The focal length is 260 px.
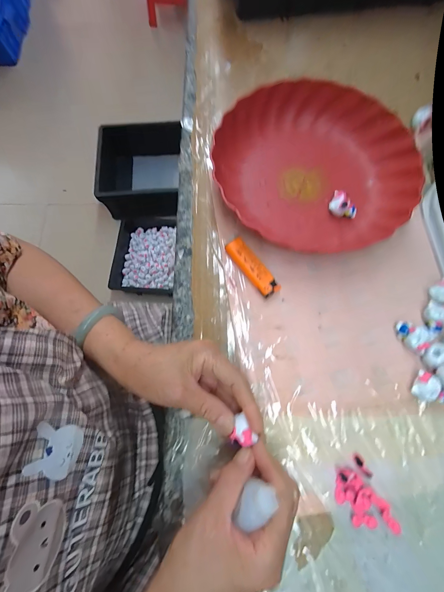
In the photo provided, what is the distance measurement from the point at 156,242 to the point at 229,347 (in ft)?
2.903

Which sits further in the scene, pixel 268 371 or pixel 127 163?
pixel 127 163

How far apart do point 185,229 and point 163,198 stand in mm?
846

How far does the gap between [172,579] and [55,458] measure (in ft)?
0.378

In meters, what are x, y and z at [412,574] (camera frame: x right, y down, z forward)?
(0.170, 0.249, 0.234)

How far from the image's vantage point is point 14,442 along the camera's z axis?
5.97 inches

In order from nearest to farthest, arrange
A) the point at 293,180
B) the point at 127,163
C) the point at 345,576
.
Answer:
the point at 345,576 → the point at 293,180 → the point at 127,163

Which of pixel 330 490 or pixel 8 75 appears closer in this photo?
pixel 330 490

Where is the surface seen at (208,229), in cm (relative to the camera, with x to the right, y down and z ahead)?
(-1.7, -8.4, 33.4)

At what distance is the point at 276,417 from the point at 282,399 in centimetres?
1.9

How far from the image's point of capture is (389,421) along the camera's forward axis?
10.54 inches

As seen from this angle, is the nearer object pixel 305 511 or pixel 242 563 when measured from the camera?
pixel 242 563

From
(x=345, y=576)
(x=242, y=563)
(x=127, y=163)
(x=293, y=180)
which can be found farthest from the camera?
(x=127, y=163)

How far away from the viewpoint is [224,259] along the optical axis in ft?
1.056

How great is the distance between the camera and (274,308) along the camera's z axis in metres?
0.303

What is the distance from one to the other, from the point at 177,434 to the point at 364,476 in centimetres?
18.7

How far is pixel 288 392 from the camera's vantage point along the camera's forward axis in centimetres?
27.7

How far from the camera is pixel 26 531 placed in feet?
0.495

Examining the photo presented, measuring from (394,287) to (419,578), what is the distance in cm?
27.3

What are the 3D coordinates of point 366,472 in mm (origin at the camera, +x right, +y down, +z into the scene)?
(138, 169, 249)

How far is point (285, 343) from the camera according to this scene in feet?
0.956

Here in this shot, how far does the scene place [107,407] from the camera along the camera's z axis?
0.232 m

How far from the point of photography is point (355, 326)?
298mm
